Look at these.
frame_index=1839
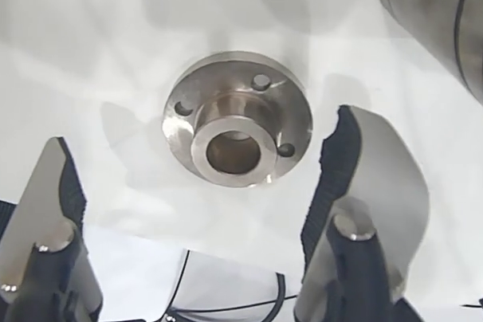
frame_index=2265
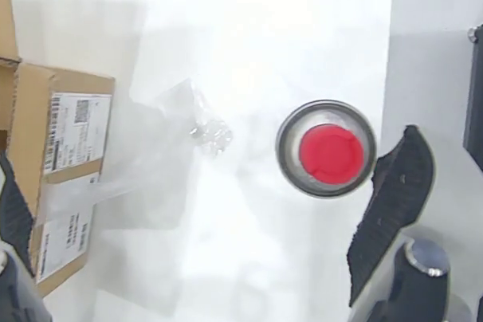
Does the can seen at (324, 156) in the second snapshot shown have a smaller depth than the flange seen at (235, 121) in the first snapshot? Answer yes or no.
No.
